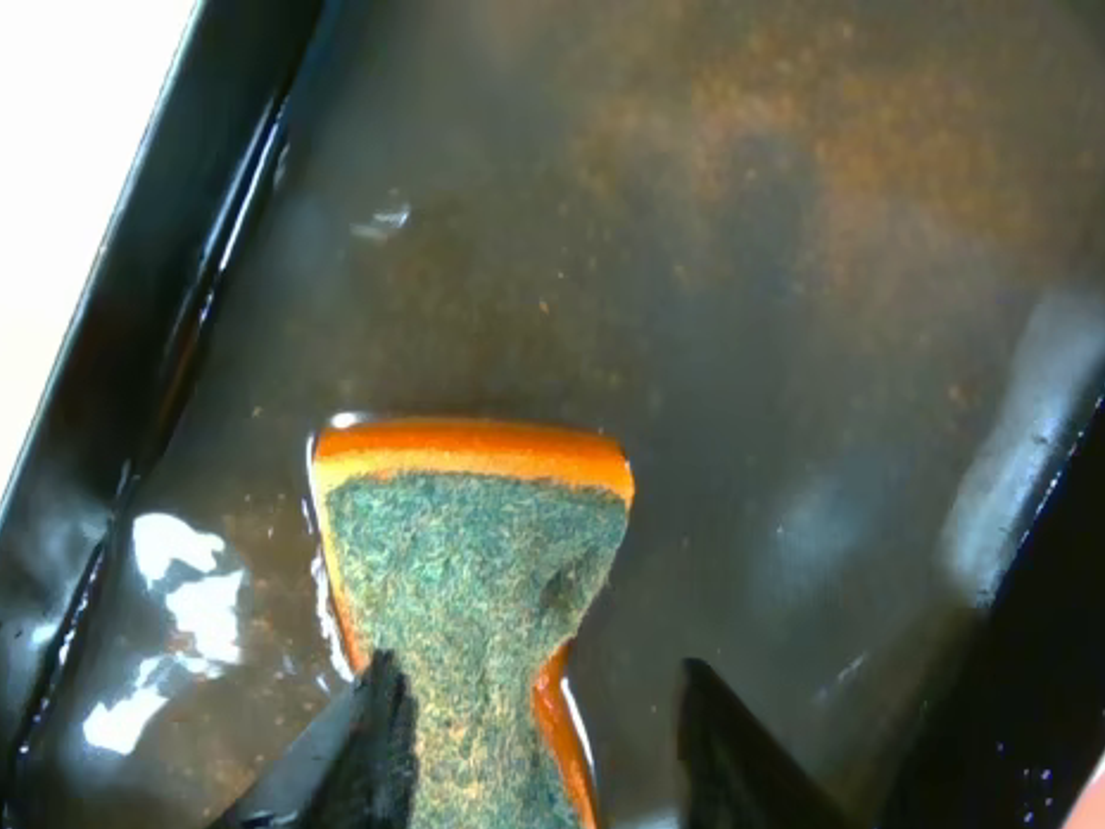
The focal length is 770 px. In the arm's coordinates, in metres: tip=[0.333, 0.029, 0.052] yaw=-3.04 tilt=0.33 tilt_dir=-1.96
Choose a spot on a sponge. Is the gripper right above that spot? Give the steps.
Sponge: pixel (474, 509)
Where the gripper would land: (505, 606)
Error right in the image ~ -0.004 m
Error up in the image ~ 0.017 m
Image right, in the arm's axes = (cos(yaw), sin(yaw)) = (cos(-3.04), sin(-3.04)) = (-0.995, -0.101)
Image up, in the arm's axes = (-sin(yaw), cos(yaw)) = (0.101, -0.995)
Move = error right * image right + error up * image up = -0.004 * (-0.995, -0.101) + 0.017 * (0.101, -0.995) = (0.006, -0.017) m
Target = tip + move = (0.333, 0.029) + (0.006, -0.017) = (0.339, 0.012) m
Length of the move = sqrt(0.006**2 + (-0.017)**2) = 0.018 m
Lined up (within 0.02 m)? 0.018 < 0.02, so yes
